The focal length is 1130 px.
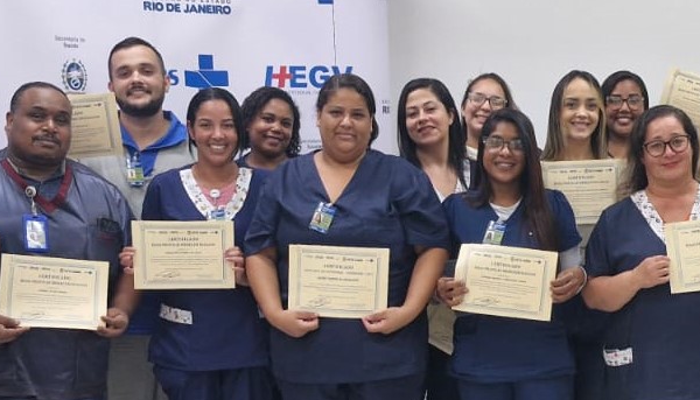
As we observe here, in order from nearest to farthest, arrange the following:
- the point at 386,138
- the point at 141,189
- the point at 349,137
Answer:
1. the point at 349,137
2. the point at 141,189
3. the point at 386,138

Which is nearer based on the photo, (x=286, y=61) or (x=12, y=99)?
(x=12, y=99)

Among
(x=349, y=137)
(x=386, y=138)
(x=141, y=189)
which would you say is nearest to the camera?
(x=349, y=137)

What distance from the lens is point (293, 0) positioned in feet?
15.4

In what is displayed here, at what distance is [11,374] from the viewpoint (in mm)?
3424

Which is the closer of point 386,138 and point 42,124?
point 42,124

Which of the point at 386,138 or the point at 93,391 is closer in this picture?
the point at 93,391

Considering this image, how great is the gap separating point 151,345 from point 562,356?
4.41 feet

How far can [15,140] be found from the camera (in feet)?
11.4

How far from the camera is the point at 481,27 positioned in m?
5.25

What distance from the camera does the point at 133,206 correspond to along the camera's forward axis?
4057mm

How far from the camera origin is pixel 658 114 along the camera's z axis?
10.6 ft

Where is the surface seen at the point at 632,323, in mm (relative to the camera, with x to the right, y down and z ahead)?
(821, 357, 3192)

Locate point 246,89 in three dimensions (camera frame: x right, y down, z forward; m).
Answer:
(-0.40, -0.44, 4.69)

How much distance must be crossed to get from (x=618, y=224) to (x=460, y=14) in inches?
87.4

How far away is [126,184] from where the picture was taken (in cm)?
402

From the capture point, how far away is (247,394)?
11.9 ft

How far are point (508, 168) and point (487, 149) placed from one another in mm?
85

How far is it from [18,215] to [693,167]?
1994 mm

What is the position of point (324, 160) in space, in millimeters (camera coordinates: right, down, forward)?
(-69, -115, 3430)

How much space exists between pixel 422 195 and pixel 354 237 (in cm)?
24

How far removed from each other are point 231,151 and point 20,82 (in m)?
0.84

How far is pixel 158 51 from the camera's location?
4353 mm
